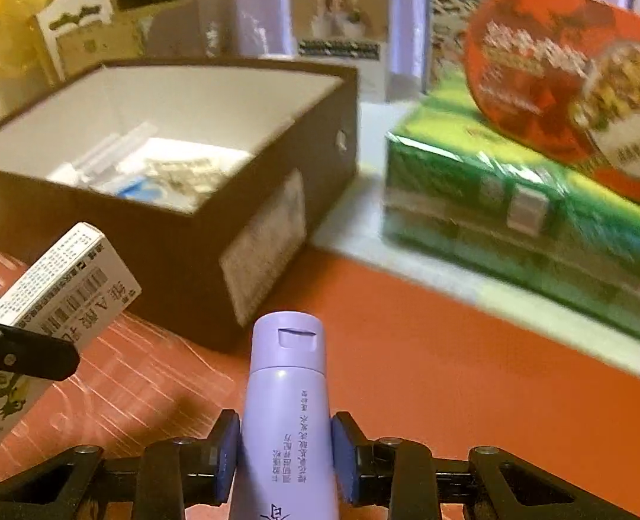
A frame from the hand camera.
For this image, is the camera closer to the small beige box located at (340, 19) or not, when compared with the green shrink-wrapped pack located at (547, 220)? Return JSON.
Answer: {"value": false}
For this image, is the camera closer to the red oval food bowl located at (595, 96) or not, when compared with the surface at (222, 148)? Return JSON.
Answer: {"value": true}
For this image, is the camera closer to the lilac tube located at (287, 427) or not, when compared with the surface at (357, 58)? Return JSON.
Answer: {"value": true}
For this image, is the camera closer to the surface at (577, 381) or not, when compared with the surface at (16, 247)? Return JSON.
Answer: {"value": true}
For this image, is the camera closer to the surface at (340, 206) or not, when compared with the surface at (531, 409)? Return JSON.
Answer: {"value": false}
